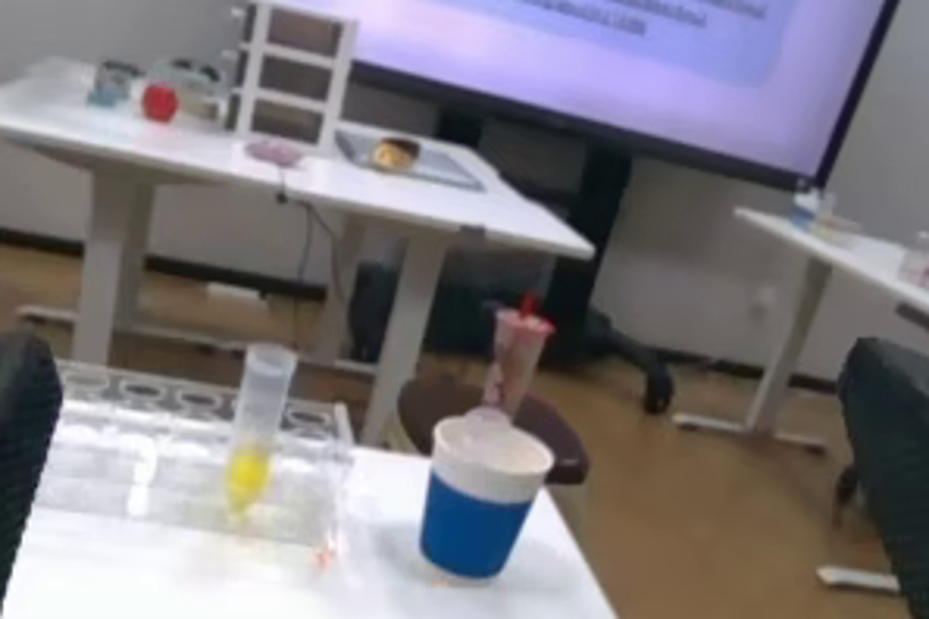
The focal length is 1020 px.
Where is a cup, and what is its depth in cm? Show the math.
Position in the image: (489, 464)
Edge pixels: (438, 568), (506, 421)
Size in the image = sqrt((506 - 438)^2 + (568 - 421)^2) = 162 px
True size ≈ 11.0 cm
Depth = focal length * true size / size in the image = 1020 * 11.0 / 162 = 69.3 cm
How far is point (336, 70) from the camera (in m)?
2.124
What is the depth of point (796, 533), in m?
2.682
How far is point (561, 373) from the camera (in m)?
3.475
